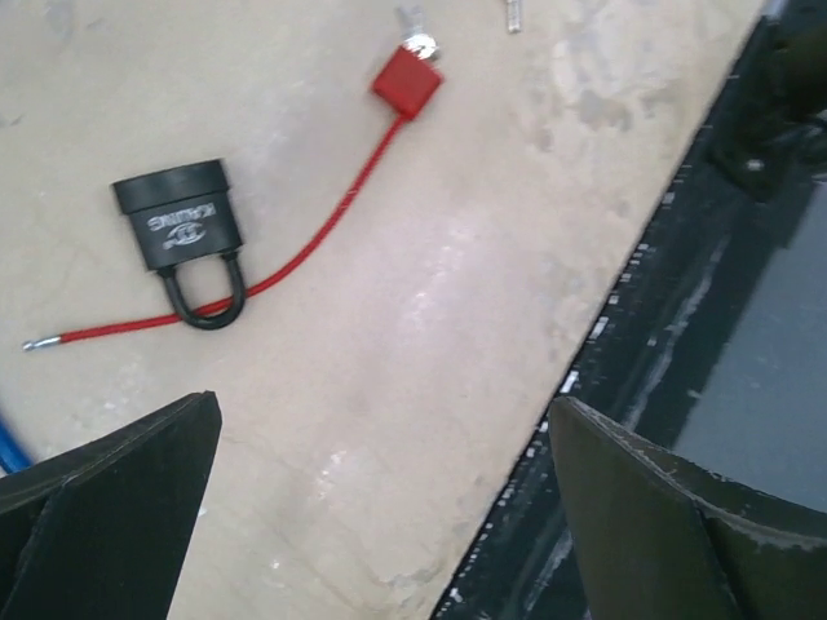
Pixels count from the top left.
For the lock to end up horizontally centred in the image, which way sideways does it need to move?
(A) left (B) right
B
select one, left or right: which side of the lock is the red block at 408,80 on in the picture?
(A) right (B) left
A
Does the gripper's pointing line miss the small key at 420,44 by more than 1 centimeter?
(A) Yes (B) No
A
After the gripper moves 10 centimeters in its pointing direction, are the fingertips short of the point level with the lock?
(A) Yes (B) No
A
